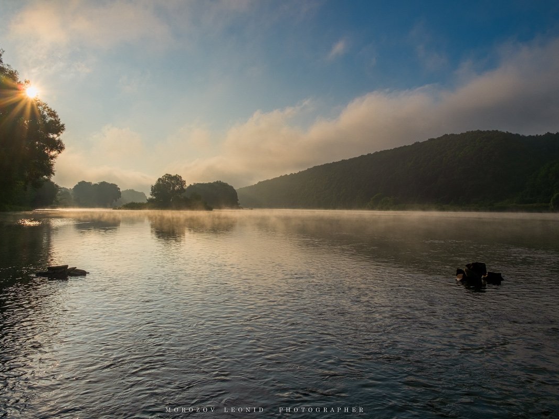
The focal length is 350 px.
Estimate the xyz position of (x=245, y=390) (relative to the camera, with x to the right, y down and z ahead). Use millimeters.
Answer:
(-942, 5077, 9777)

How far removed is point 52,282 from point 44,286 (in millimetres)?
959

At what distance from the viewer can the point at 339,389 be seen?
33.0 feet

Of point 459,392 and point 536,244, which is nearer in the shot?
point 459,392

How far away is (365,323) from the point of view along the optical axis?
15998 mm

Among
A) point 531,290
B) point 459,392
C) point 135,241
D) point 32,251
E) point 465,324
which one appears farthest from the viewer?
point 135,241

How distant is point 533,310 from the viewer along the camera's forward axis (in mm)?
18454

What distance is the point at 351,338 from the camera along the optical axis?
14.1m

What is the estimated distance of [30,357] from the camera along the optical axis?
11.7m

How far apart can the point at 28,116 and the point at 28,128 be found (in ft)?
8.54

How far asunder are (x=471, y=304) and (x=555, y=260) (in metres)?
22.5

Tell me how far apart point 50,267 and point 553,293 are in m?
33.7

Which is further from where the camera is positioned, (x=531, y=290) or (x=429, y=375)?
(x=531, y=290)

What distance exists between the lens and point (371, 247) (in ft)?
147

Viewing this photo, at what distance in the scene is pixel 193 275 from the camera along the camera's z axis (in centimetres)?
2636

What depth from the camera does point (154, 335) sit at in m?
13.8

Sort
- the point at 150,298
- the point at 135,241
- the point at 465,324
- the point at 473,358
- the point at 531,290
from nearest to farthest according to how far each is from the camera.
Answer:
the point at 473,358 → the point at 465,324 → the point at 150,298 → the point at 531,290 → the point at 135,241

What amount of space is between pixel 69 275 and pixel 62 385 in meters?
17.9

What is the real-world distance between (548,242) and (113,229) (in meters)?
73.6

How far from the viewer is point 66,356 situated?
11.7 meters

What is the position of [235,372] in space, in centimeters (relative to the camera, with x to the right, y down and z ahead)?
(-137, 505, 1081)

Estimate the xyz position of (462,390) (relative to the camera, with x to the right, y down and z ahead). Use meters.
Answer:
(5.32, 5.28, 10.22)

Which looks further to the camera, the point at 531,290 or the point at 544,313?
the point at 531,290
